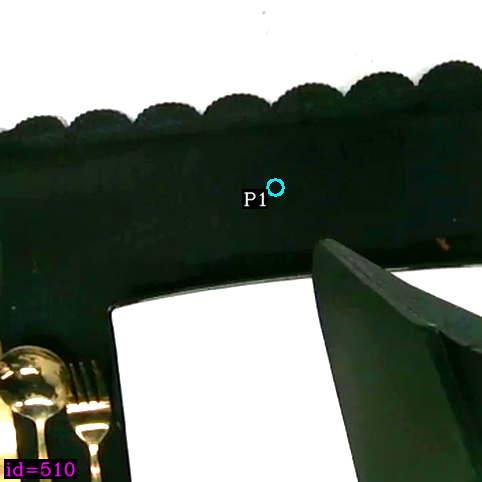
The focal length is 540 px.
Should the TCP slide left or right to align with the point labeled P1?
right
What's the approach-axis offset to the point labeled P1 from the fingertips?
9.4 cm
